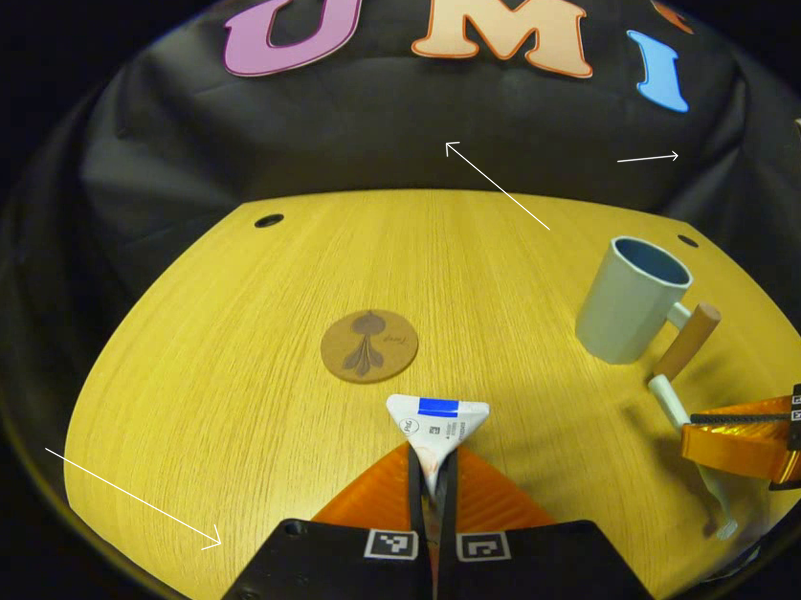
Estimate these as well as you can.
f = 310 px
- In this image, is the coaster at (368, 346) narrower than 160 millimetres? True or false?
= True.
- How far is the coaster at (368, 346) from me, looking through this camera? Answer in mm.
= 250
